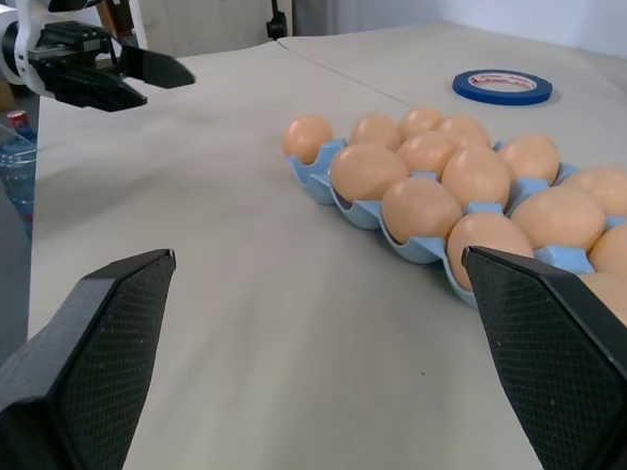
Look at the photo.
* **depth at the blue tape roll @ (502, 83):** 572 mm
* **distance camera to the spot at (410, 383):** 197 mm
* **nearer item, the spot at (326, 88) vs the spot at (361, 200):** the spot at (361, 200)
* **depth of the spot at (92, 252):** 281 mm
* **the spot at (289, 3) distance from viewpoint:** 1182 mm
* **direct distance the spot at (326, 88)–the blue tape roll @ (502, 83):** 237 mm
